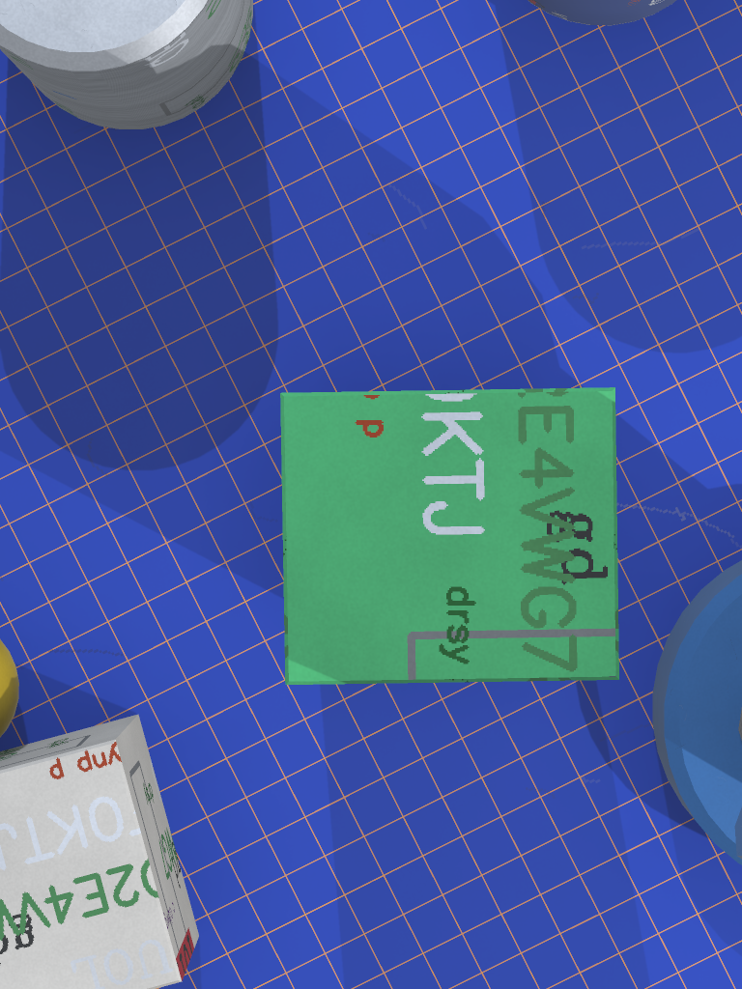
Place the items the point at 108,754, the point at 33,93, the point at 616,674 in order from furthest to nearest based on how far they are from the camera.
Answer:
the point at 33,93
the point at 108,754
the point at 616,674

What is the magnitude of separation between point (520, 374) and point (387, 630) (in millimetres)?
207

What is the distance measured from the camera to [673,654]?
0.632 meters

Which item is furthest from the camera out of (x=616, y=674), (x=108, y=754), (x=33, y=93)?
(x=33, y=93)

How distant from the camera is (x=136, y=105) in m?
0.609

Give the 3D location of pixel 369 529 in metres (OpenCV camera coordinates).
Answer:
(0.000, 0.008, 0.464)

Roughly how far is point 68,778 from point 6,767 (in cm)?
1.9

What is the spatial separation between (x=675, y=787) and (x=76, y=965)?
0.180 m

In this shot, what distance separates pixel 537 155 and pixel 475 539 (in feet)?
0.732

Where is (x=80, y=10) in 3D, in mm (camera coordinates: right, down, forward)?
(-73, -122, 545)

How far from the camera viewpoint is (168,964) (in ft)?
1.977

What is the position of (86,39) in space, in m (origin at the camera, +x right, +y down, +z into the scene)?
(-0.072, -0.115, 0.545)

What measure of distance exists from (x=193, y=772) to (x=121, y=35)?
0.231 metres

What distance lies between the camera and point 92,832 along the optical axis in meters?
0.602

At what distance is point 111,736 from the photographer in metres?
0.613

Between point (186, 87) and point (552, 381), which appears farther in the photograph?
point (552, 381)

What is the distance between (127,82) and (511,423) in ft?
0.564

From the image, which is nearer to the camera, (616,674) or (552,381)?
(616,674)

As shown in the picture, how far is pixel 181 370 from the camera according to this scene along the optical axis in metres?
0.657

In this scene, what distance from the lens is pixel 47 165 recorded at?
25.82 inches

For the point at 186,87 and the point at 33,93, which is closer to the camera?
the point at 186,87

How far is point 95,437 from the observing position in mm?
658

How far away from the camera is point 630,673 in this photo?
65.8 centimetres
